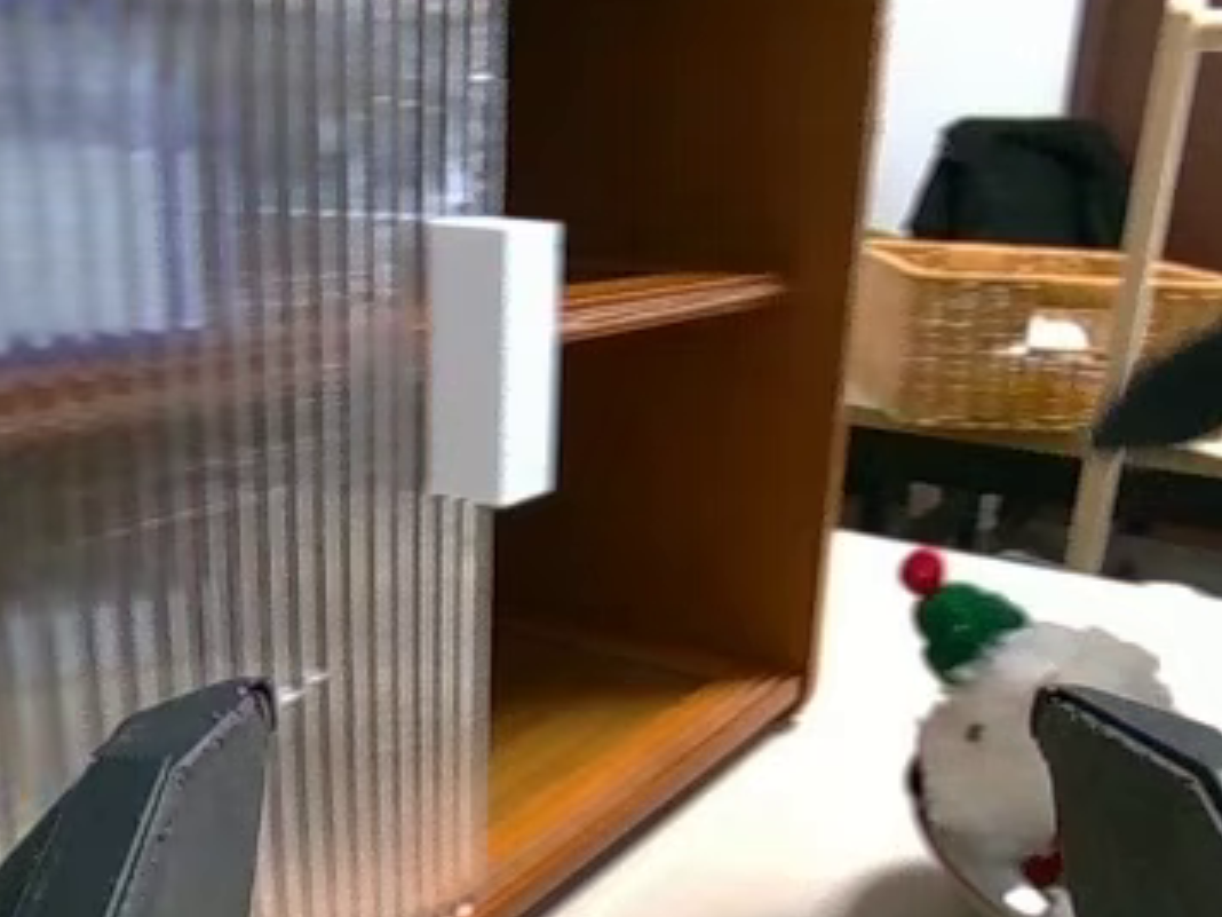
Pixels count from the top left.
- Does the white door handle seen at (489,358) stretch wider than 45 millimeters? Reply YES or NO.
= NO
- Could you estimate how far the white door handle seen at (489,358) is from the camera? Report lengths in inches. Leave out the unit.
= 11.3
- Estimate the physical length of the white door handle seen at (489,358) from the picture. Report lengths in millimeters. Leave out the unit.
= 61
